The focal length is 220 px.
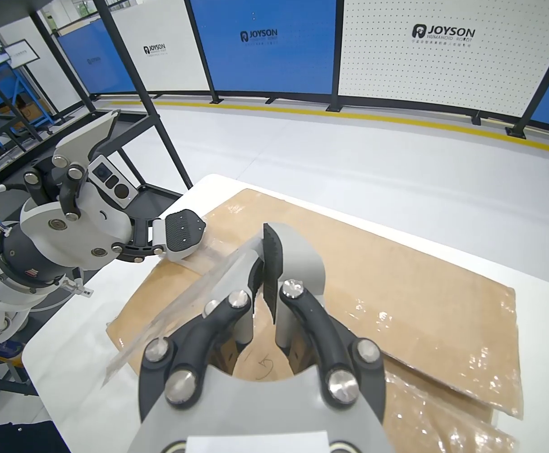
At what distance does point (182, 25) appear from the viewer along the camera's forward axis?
217.5 cm

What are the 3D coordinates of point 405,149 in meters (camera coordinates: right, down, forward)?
(0.991, -0.573, 1.639)

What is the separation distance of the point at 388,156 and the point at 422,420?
5.759ft

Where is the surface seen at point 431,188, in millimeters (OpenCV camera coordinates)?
(983, -228, 1359)

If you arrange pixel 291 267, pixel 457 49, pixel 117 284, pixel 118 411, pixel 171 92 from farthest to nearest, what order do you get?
pixel 171 92
pixel 457 49
pixel 117 284
pixel 118 411
pixel 291 267

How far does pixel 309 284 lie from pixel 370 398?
41 millimetres

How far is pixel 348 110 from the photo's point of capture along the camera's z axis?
6.991 ft

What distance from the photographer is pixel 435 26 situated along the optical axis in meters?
1.412

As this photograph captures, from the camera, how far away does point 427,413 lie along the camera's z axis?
14.5 centimetres

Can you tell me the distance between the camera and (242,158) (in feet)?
5.860

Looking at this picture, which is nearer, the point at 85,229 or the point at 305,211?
the point at 85,229

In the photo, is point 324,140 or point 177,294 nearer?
point 177,294

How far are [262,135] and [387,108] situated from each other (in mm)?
1235

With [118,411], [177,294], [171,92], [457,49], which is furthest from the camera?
[171,92]

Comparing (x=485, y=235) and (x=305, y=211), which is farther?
(x=485, y=235)

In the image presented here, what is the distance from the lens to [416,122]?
186.5 cm

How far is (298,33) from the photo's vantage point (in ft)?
6.035

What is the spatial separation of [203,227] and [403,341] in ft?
0.680

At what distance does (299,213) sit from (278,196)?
0.923 feet

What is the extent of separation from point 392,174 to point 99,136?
1.640 metres

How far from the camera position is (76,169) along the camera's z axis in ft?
0.455

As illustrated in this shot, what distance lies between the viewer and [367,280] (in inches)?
8.19

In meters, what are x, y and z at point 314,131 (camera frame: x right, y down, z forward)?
(0.346, -0.835, 1.946)
